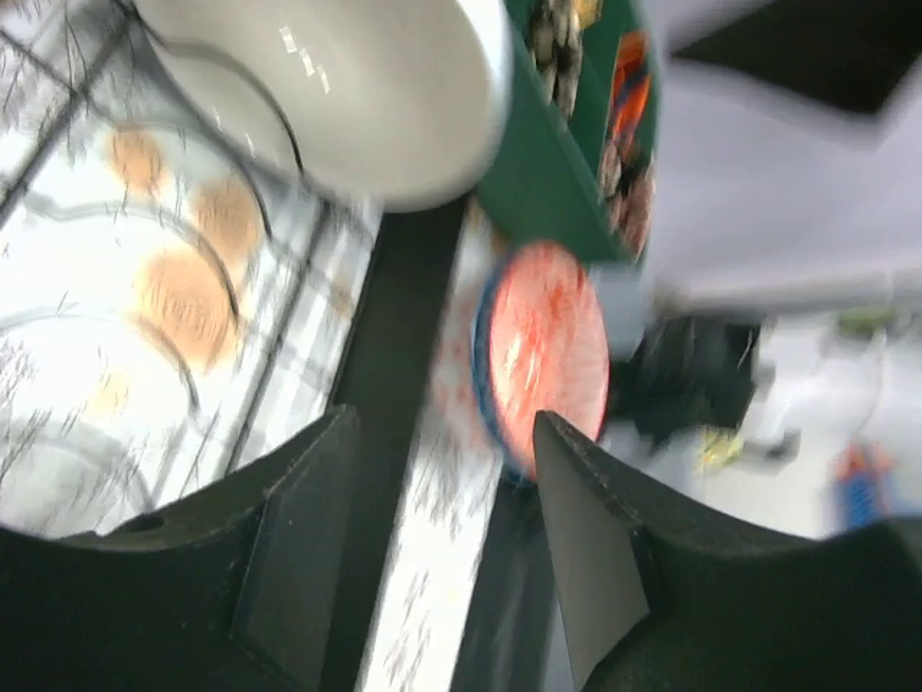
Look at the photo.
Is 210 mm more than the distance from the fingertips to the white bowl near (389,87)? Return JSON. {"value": true}
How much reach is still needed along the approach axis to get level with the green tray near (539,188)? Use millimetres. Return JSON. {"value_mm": 218}
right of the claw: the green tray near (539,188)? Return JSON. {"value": true}
